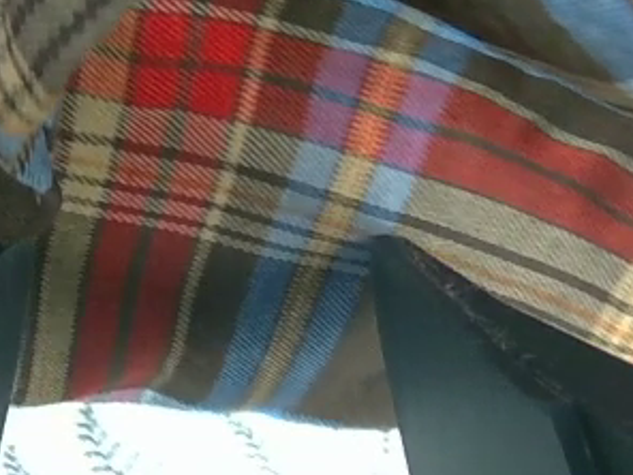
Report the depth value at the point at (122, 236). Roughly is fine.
0.14 meters, roughly.

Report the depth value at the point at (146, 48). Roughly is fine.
0.13 meters, roughly.

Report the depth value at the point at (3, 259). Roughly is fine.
0.13 meters, roughly.

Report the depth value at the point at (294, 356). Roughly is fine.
0.16 meters, roughly.

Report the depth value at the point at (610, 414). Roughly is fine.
0.08 meters, roughly.

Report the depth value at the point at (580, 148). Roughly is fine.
0.15 meters, roughly.

